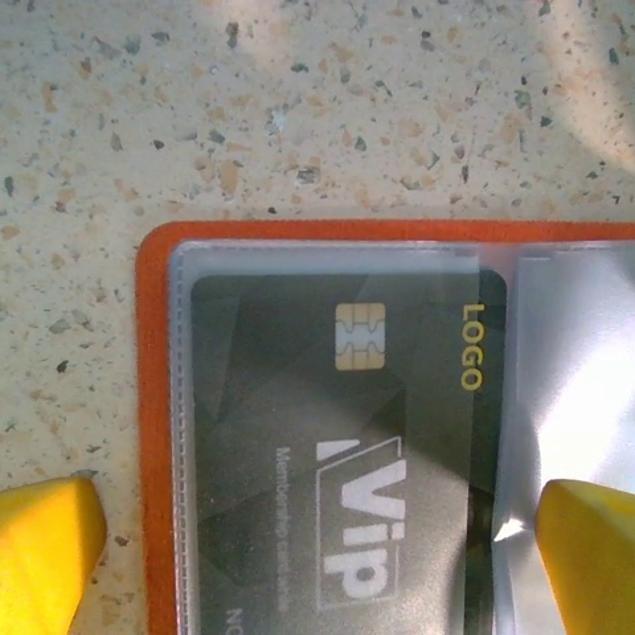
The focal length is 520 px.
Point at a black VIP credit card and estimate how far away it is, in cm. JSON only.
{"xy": [347, 390], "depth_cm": 8.6}
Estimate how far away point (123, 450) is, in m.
0.093
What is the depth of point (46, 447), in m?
0.091
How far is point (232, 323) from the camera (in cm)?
8.3
